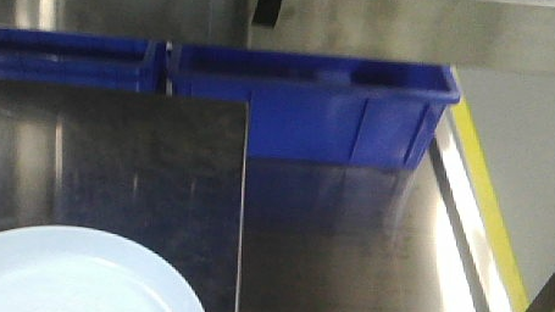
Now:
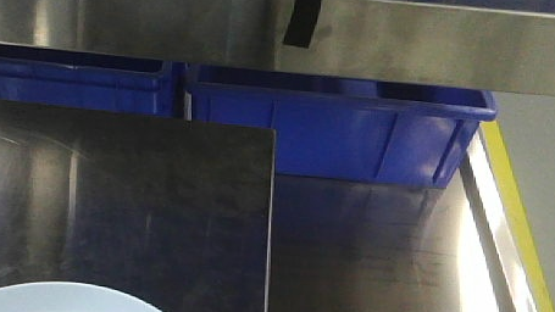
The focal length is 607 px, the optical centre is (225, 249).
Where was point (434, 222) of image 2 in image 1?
[406, 200]
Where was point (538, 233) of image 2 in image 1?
[508, 214]
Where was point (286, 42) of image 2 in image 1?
[254, 22]
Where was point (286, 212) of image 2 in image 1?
[265, 194]
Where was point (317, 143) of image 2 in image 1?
[294, 127]
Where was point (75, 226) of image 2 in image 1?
[68, 184]
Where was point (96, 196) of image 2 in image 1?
[87, 160]
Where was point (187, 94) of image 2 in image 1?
[168, 82]
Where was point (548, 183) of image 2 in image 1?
[517, 167]
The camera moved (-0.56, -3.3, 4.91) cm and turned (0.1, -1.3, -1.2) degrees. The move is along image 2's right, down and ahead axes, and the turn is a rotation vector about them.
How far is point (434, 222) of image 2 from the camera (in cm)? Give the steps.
Same point in image 1: (406, 200)
Lens distortion: small
With the camera's turn undone = (406, 200) rotated by (-0.1, 1.3, 1.2) degrees = (422, 205)
Shift in y = 205 - 222 = -17 px
Pixels from centre = 205 - 249 = -44 px
Depth = (focal length * move down - pixels from centre * move ahead) / shift = (607 * (-3.3) - (-44) * 4.91) / (-17) = (-2003.1 - (-216.04)) / (-17) = -1787.06 / (-17) = 105.1 cm
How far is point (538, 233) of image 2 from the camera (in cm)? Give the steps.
Same point in image 1: (508, 214)
Lens distortion: small
With the camera's turn undone = (508, 214) rotated by (-0.1, 1.3, 1.2) degrees = (526, 221)
Shift in x = 526 - 538 = -12 px
Pixels from centre = 526 - 225 = 301 px
Depth = (focal length * move right - pixels from centre * move ahead) / shift = (607 * (-0.56) - 301 * 4.91) / (-12) = (-339.92 - 1477.91) / (-12) = -1817.83 / (-12) = 151.5 cm
